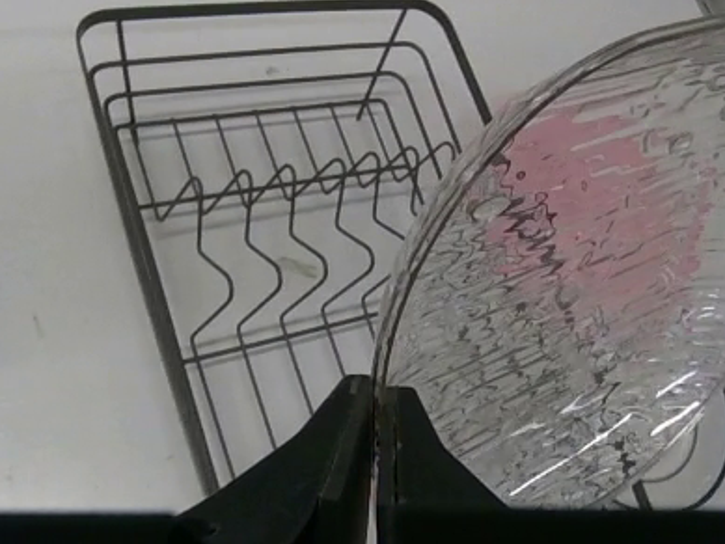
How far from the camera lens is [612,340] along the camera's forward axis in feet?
0.67

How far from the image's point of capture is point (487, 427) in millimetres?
186

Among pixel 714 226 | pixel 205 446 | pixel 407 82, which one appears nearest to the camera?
pixel 714 226

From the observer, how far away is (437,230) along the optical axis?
0.13 metres

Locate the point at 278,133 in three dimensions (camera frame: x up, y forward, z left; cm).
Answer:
(10.6, 57.6, 6.4)

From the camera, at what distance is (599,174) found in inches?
6.44

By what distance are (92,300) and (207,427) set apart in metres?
0.11

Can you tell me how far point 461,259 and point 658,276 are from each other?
86 millimetres

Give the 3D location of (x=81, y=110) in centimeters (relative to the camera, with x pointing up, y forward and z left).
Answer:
(11.2, 53.1, 19.7)

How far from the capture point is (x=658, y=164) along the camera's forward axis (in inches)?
6.88

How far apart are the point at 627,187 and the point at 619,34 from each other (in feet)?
2.15

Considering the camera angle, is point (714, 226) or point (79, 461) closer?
point (714, 226)

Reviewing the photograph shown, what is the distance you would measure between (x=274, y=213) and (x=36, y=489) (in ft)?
0.80

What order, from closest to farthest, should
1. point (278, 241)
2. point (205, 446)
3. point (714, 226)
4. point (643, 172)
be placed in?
point (643, 172), point (714, 226), point (205, 446), point (278, 241)

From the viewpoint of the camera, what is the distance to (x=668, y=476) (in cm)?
56.7

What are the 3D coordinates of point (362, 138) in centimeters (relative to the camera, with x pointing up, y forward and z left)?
(10.7, 60.0, -0.1)

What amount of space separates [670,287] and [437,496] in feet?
0.48

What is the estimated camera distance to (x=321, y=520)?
77 millimetres

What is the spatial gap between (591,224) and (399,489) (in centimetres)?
10.8

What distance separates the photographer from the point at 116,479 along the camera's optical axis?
0.45m

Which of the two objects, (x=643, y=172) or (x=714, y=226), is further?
(x=714, y=226)

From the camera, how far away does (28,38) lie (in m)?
0.54
